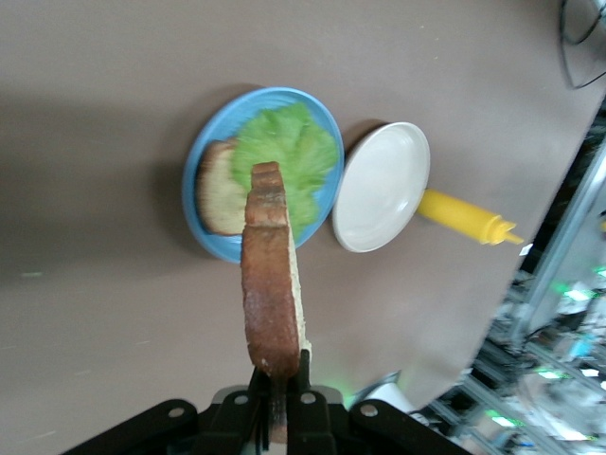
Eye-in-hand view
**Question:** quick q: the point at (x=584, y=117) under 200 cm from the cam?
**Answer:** Yes.

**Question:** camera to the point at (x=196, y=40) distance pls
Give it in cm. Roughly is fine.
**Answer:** 32 cm.

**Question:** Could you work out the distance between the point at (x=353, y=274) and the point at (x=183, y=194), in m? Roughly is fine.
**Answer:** 0.34 m.

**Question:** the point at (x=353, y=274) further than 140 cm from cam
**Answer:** No.

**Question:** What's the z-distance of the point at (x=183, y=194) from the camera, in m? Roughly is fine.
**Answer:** 0.36 m.

